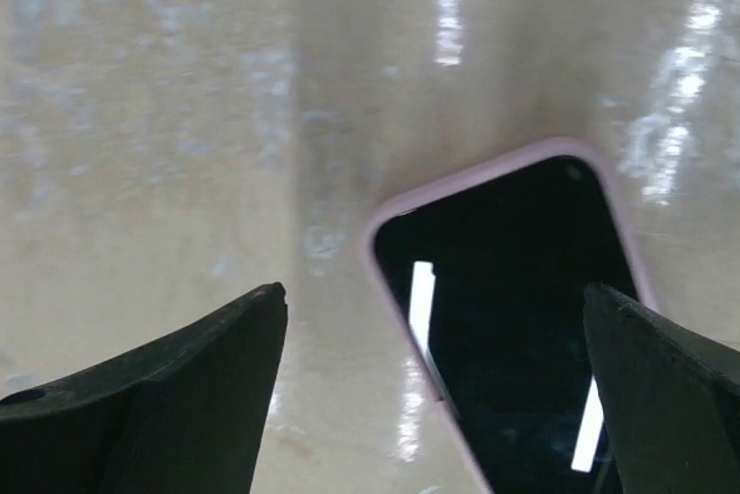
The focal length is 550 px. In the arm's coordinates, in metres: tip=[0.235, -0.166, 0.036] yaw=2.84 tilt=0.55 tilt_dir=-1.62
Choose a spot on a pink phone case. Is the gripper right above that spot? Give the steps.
Pink phone case: pixel (558, 147)
Going straight down, the gripper lands at: (440, 299)
Error right in the image ≈ 0.033 m
Error up in the image ≈ 0.046 m
Image right, in the arm's axes = (cos(yaw), sin(yaw)) = (cos(2.84), sin(2.84)) = (-0.955, 0.297)
Image up, in the arm's axes = (-sin(yaw), cos(yaw)) = (-0.297, -0.955)
Move = error right × image right + error up × image up = 0.033 × (-0.955, 0.297) + 0.046 × (-0.297, -0.955) = (-0.045, -0.034) m
New position = tip + move = (0.235, -0.166) + (-0.045, -0.034) = (0.190, -0.200) m
Distance to move = √((-0.045)² + (-0.034)²) = 0.056 m
Lined up (within 0.02 m)? 0.056 ≥ 0.02, so no
